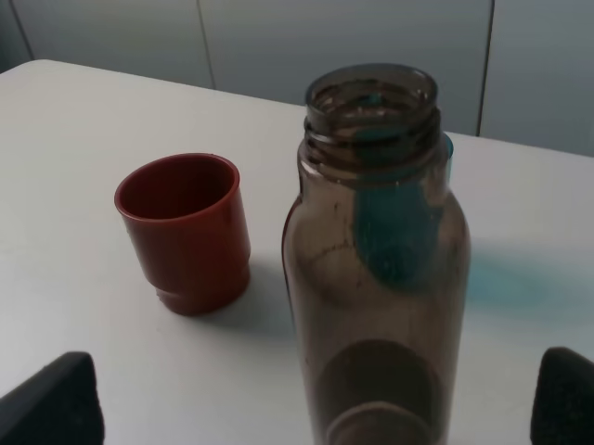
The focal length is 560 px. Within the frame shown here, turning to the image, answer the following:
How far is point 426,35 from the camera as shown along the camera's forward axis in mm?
675

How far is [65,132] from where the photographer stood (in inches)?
25.40

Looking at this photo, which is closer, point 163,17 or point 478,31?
point 478,31

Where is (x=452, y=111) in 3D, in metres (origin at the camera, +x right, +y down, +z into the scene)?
(0.194, -0.142, 0.717)

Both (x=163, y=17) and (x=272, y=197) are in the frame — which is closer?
(x=272, y=197)

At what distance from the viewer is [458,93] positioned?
27.50 inches

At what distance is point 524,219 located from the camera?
1.508 ft

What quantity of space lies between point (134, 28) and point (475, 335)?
0.788 m

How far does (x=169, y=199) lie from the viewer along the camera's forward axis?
397 millimetres

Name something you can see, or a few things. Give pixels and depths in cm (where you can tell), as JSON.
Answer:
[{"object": "red cup", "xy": [187, 233], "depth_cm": 33.6}, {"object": "teal cup", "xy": [399, 227]}, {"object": "bottle", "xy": [376, 270], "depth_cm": 17.7}]

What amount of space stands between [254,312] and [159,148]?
0.273m

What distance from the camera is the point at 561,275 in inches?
16.09

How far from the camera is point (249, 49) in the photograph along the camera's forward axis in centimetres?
83.1

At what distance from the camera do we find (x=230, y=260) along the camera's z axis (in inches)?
14.75

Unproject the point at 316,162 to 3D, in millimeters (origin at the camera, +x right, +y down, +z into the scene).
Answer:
(5, -18, 164)

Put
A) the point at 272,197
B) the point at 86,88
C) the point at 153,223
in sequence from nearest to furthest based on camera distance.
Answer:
the point at 153,223, the point at 272,197, the point at 86,88

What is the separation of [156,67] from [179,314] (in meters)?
0.670

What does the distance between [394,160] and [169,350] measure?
10.44 inches
